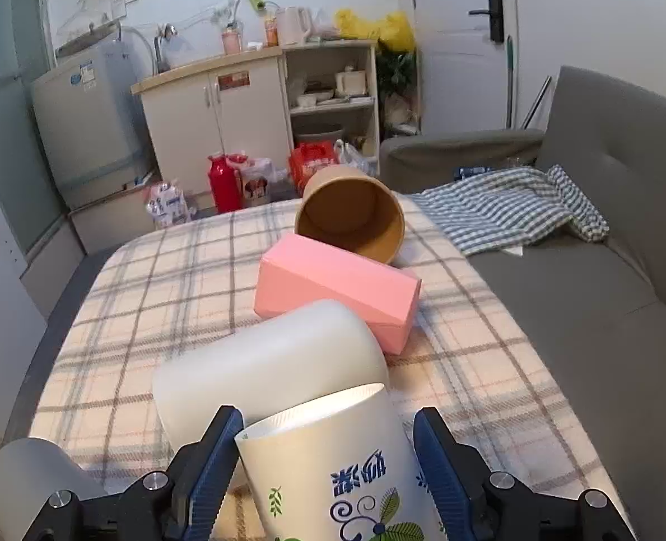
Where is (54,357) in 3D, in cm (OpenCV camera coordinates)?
(-106.8, 28.1, 96.8)

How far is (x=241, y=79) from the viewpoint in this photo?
149.4 cm

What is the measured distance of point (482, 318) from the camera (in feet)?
0.80

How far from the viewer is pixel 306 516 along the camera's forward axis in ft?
0.24

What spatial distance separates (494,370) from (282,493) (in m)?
0.18

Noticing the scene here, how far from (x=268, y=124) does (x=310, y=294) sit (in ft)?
5.49

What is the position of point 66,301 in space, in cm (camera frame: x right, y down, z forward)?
(-125.5, 8.7, 127.1)

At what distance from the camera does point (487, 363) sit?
0.685 feet

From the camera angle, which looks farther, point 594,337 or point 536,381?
point 594,337

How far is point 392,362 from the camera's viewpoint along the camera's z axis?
0.22 m

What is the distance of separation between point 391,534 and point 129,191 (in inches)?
74.04

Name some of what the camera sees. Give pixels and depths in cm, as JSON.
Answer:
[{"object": "white paper cup", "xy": [352, 520], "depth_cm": 7.2}, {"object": "frosted white container", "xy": [273, 369], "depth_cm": 13.7}, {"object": "pink box", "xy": [340, 290], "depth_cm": 20.2}, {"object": "plaid tablecloth", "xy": [161, 302], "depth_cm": 29.6}, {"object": "brown paper bucket", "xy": [352, 218], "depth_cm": 33.7}]

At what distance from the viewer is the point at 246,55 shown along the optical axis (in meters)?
1.43

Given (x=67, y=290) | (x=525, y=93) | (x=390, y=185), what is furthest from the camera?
(x=67, y=290)

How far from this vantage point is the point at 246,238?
14.75 inches

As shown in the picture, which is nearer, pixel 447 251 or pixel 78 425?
pixel 78 425

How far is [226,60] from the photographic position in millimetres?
1412

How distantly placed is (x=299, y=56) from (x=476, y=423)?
2006mm
